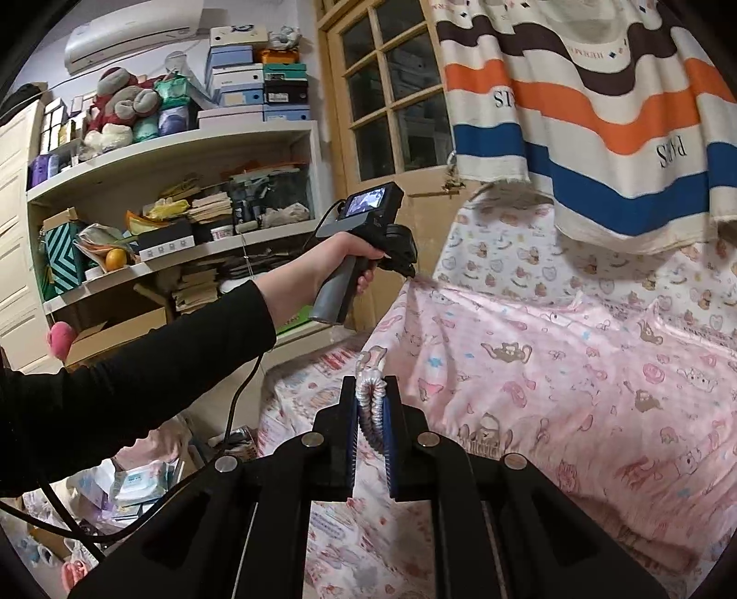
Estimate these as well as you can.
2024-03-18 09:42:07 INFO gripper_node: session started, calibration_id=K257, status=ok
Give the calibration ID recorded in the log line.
K257
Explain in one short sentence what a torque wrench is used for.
A torque wrench is used to tighten a bolt or nut to a specific torque.
I want to know how far the wooden door at pixel (382,92) is from the point at (309,140). Tell me briefly.
38 cm
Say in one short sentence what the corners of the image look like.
The corners are dark, as in a wide-angle lens view.
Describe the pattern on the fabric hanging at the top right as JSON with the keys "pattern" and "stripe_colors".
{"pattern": "wavy stripes", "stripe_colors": ["dark brown", "orange", "blue"]}
Identify the one closer to the camera: the wooden door at pixel (382,92) or the spot at pixel (506,249). Answer in a sentence.
The spot at pixel (506,249) is nearer the lens.
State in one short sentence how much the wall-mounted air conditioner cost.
I can't tell the air conditioner's price from the photo.
